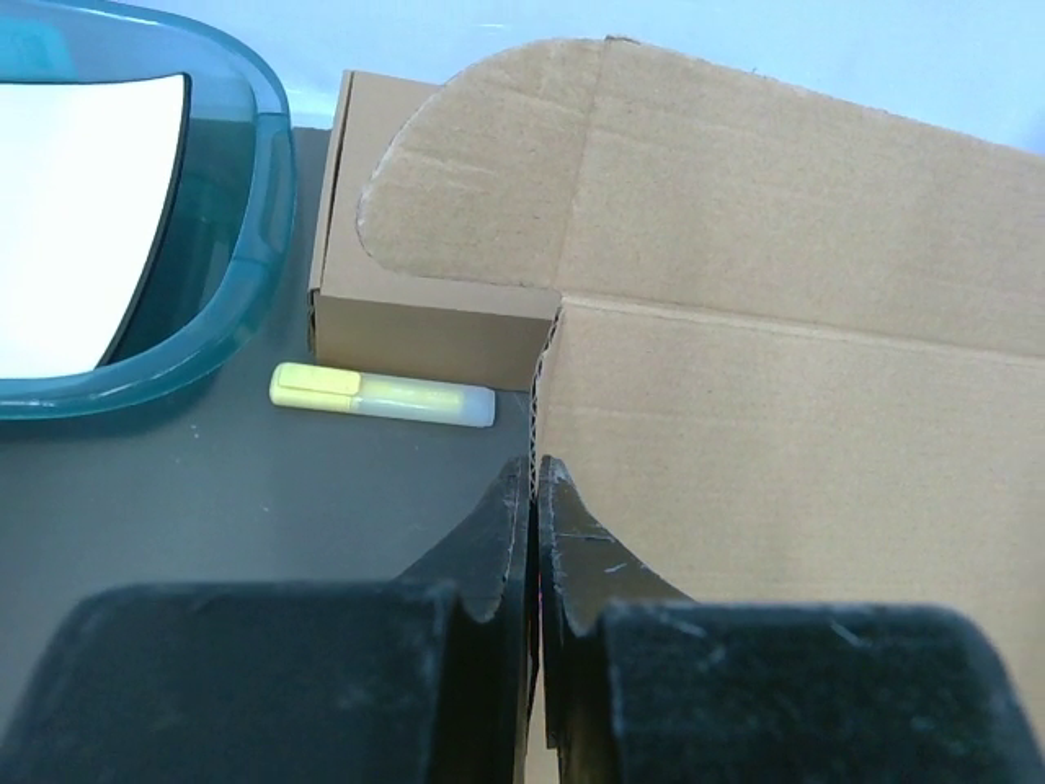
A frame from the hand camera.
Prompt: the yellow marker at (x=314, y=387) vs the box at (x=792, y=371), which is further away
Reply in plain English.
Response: Of the pair the yellow marker at (x=314, y=387) and the box at (x=792, y=371), the one farther out is the yellow marker.

